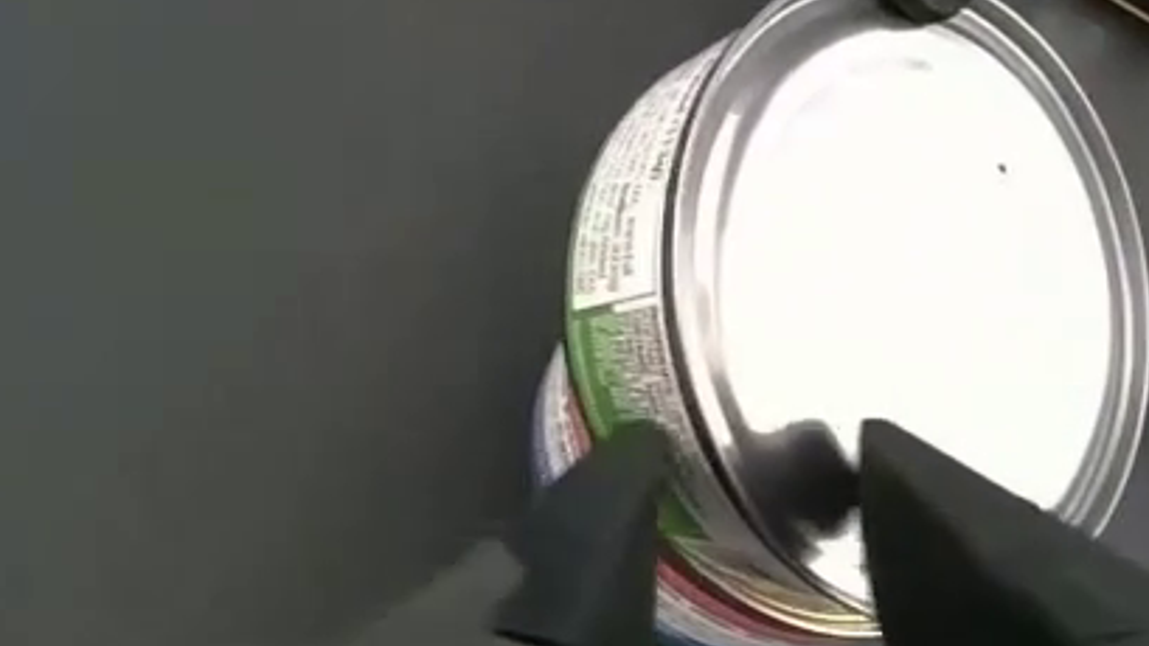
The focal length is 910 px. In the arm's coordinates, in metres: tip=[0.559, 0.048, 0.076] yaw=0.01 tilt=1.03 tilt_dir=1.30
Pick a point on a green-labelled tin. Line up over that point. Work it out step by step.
Green-labelled tin: pixel (911, 335)
Spot straight below the gripper: (749, 475)
Offset right in the image ~ 0.020 m
Offset up in the image ~ 0.021 m
Image right, in the arm's axes = (cos(yaw), sin(yaw)) = (cos(0.01), sin(0.01)) = (1.000, 0.010)
Image up, in the arm's axes = (-sin(yaw), cos(yaw)) = (-0.010, 1.000)
Move = offset right * image right + offset up * image up = 0.020 * (1.000, 0.010) + 0.021 * (-0.010, 1.000) = (0.020, 0.021) m
New position = tip + move = (0.559, 0.048) + (0.020, 0.021) = (0.579, 0.069) m
Length of the move = sqrt(0.020**2 + 0.021**2) = 0.029 m
Already lined up (within 0.02 m)? 0.029 >= 0.02, so no
